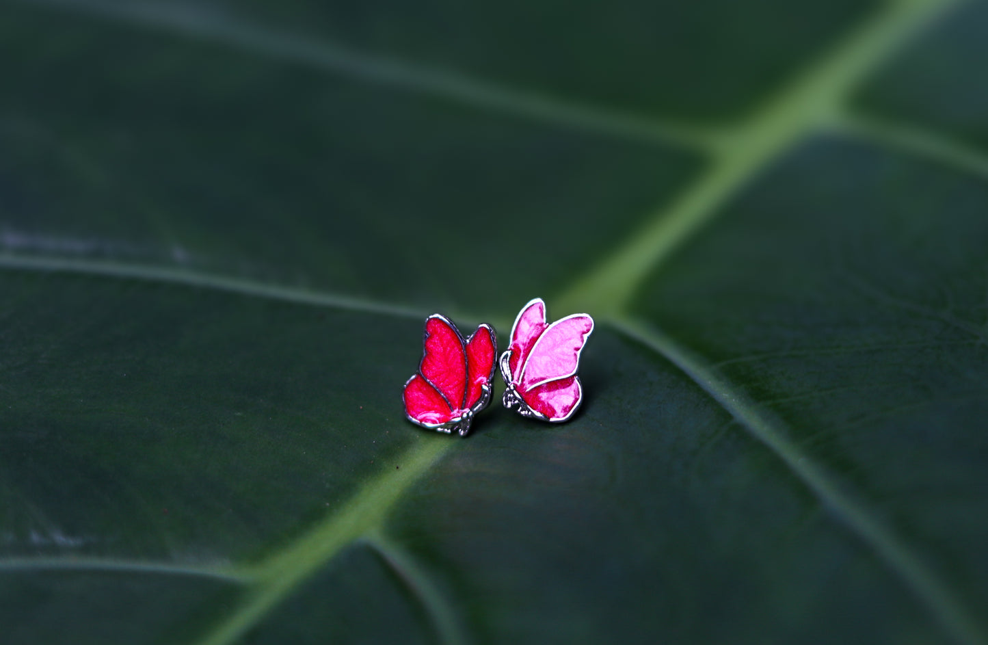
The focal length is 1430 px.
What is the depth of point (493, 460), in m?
0.122
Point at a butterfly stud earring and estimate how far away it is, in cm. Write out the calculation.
Location: (544, 364)
Endpoints: (537, 418), (541, 299)
Apparent span = √((541 - 537)² + (418 - 299)²) = 119 px
Actual span ≈ 1.1 cm
Distance from the camera = focal length × actual span / apparent span = 1430 × 1.1 / 119 = 13.2 cm
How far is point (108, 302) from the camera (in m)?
0.142
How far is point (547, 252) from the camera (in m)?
0.152
